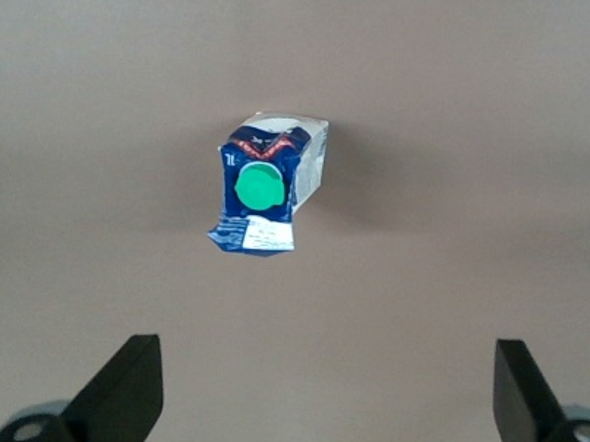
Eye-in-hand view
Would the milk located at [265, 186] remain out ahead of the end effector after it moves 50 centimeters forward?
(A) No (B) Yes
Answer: (A) No
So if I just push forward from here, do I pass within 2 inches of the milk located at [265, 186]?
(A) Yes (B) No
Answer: (B) No
